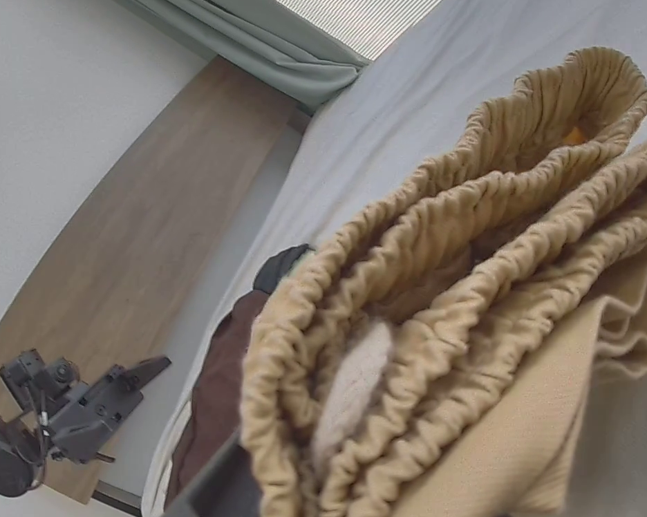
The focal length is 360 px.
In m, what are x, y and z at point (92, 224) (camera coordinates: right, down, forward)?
(-0.641, -0.075, 0.894)

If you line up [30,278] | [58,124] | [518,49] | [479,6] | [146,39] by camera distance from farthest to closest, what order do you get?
[146,39], [58,124], [30,278], [479,6], [518,49]

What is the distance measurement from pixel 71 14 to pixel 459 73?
143.8 cm

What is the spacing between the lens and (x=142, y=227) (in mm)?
964

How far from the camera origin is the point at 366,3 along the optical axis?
1076mm

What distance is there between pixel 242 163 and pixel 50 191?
24.40 inches

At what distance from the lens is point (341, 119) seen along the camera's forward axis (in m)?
0.983

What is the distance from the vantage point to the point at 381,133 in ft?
2.176

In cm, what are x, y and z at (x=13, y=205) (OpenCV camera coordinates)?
(-86.9, -11.5, 80.6)

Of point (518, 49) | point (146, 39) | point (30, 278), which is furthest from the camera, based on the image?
point (146, 39)

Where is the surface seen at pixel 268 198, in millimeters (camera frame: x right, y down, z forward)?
(-189, -202, 1209)

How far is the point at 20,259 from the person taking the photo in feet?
2.592

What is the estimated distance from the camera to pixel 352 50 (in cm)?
117.4

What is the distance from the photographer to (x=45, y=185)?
86.7 cm

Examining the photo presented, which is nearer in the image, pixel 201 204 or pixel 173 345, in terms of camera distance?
pixel 173 345

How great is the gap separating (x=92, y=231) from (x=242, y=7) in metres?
0.888

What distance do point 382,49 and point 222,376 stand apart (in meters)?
1.161

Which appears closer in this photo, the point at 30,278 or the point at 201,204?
the point at 30,278

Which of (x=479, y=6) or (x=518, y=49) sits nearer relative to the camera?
(x=518, y=49)

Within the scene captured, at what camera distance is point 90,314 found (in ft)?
2.743

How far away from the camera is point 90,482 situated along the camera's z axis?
28.26 inches

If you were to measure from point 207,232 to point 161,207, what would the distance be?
0.511 feet

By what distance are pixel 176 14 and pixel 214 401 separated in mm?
1277
